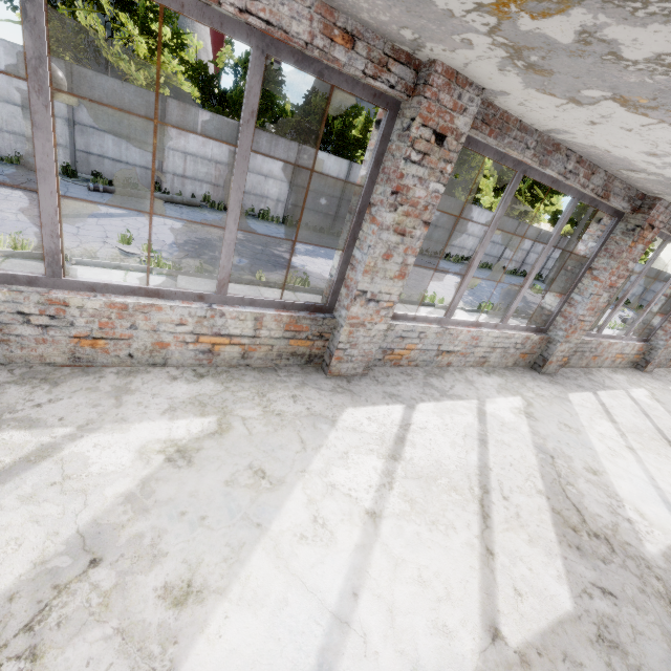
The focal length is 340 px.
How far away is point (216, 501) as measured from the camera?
92.2 inches

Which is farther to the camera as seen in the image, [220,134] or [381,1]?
[220,134]

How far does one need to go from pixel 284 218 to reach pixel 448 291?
8.79m

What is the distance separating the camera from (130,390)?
9.79 ft

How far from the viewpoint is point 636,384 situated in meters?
7.50

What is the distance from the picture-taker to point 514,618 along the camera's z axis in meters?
2.25

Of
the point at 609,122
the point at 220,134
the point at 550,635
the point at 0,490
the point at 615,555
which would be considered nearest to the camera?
the point at 0,490

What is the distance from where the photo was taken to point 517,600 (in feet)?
7.77

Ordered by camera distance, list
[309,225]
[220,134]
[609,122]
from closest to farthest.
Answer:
[609,122] → [220,134] → [309,225]

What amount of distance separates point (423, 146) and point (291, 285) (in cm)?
679

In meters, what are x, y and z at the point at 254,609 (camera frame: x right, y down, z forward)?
(-0.45, 1.53, 1.87)

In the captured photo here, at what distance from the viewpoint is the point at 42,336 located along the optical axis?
110 inches

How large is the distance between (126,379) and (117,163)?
1499cm

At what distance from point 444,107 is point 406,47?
548 millimetres

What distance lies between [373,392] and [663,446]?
483cm

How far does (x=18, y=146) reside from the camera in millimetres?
12508

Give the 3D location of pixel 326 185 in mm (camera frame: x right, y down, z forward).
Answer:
(-472, -7967, 17766)

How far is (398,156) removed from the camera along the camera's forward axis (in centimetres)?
306

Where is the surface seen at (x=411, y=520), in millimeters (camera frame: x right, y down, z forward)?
(607, 1477, 2678)

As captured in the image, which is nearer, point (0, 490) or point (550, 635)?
point (0, 490)

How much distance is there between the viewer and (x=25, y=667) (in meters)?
1.46

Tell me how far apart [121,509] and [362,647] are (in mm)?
1653

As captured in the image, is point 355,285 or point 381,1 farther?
point 355,285
